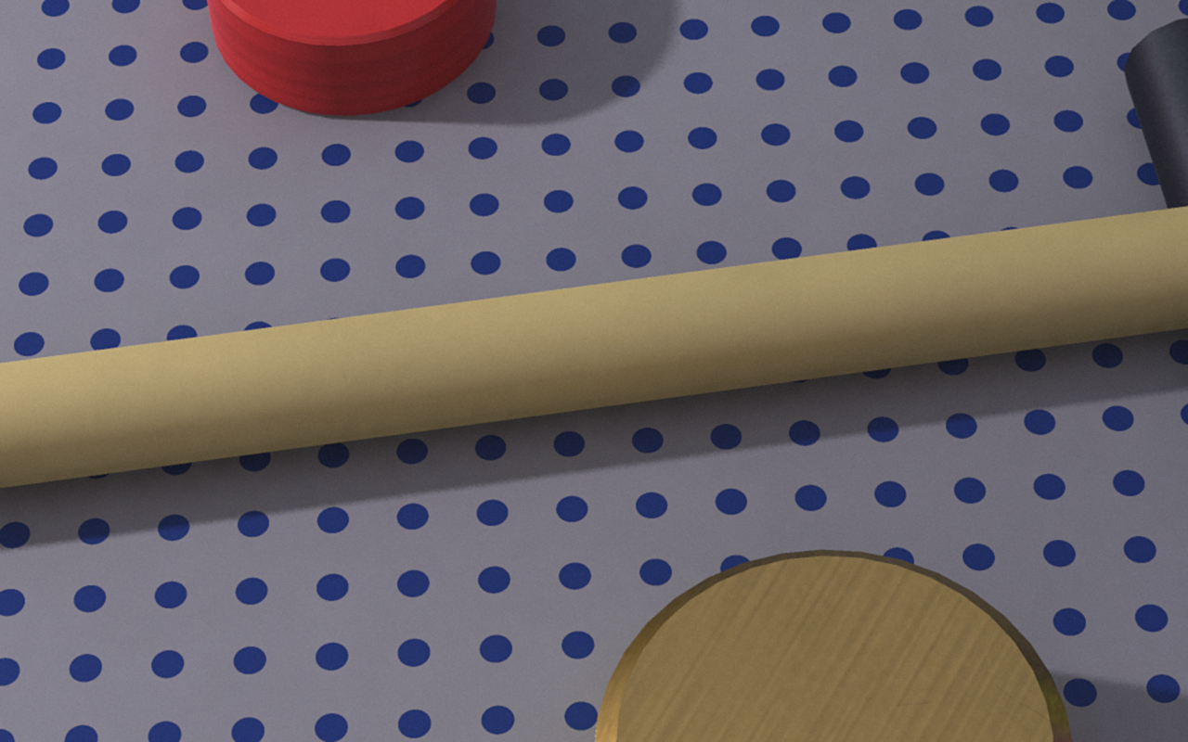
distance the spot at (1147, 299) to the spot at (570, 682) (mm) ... 140
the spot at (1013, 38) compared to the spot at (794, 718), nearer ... spot at (794, 718)
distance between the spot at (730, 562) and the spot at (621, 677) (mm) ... 61
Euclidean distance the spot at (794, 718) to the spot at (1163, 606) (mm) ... 93
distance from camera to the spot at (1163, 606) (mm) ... 633
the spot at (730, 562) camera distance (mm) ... 641
